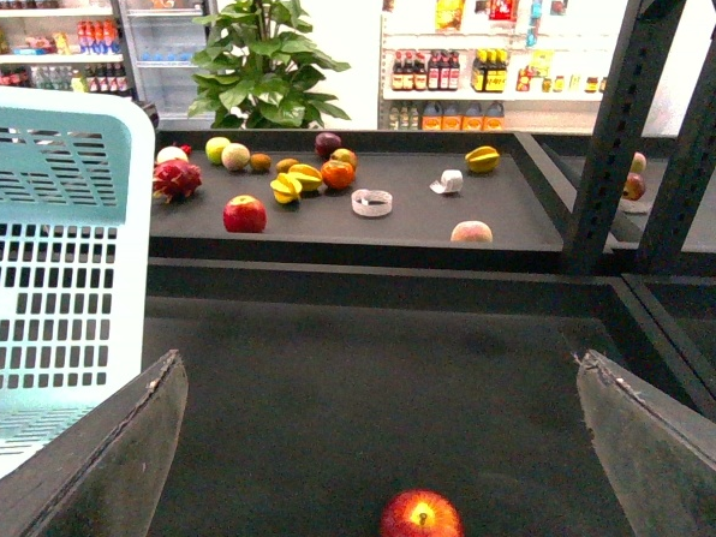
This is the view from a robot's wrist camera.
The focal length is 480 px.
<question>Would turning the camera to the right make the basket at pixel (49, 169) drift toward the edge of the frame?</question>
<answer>yes</answer>
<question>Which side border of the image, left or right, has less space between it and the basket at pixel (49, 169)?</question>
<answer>left</answer>
